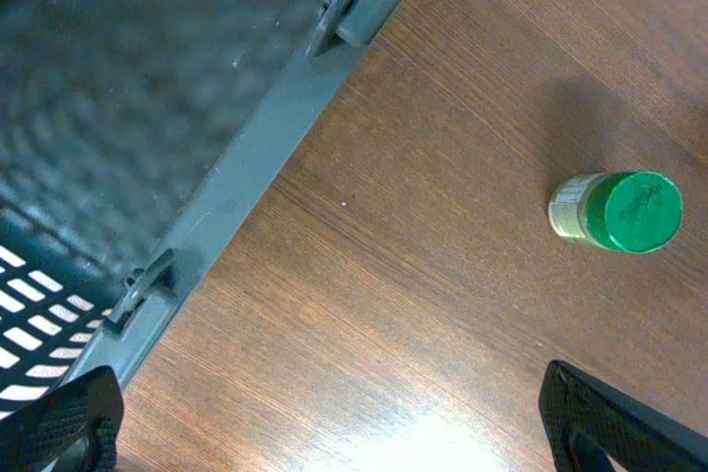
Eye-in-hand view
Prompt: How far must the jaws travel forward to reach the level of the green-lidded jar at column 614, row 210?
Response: About 24.2cm.

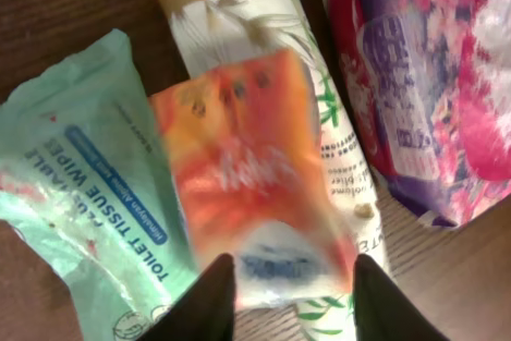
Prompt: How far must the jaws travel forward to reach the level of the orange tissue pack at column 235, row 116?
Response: About 2.3cm.

